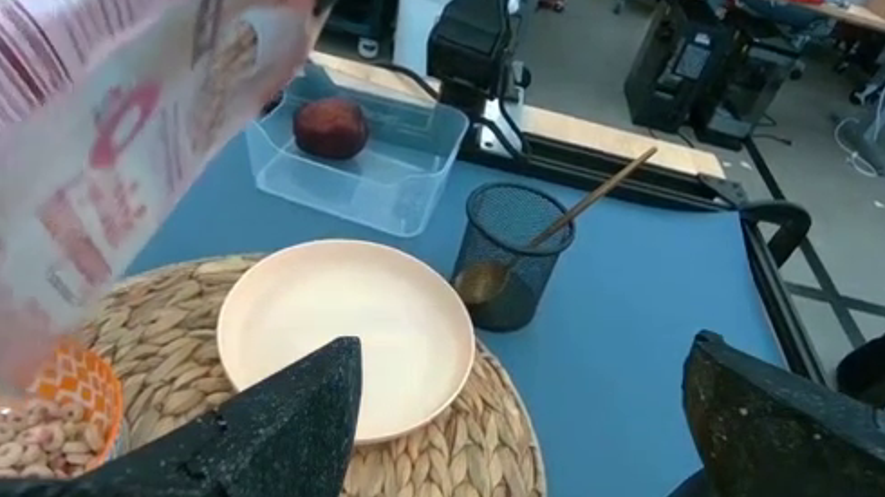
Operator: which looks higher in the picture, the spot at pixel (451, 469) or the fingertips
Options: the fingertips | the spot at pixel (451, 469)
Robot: the fingertips
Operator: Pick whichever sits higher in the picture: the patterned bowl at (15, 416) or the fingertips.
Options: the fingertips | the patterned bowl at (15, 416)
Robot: the fingertips
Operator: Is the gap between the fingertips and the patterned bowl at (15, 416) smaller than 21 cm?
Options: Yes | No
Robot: No
